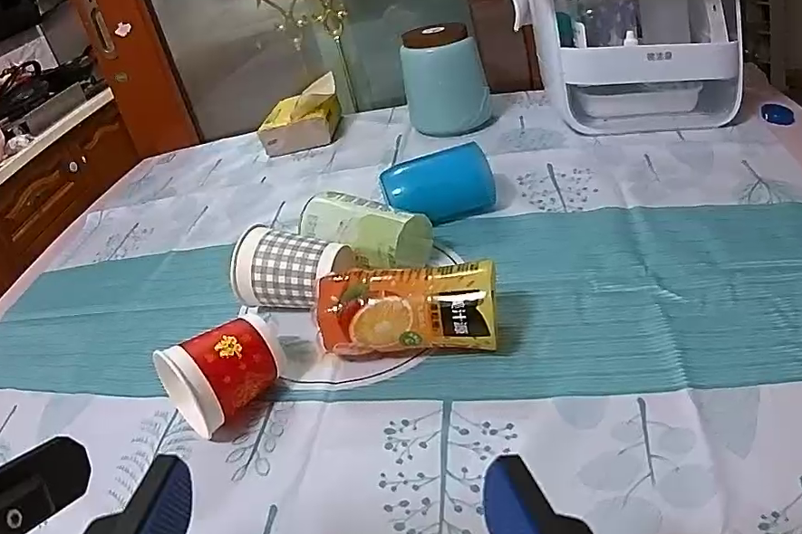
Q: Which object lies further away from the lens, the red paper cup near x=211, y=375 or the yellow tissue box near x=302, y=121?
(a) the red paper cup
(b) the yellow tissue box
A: (b)
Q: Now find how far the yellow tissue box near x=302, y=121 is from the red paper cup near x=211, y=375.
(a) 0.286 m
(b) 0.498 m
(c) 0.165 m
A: (b)
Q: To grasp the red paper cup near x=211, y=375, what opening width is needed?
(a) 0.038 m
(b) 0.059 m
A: (b)
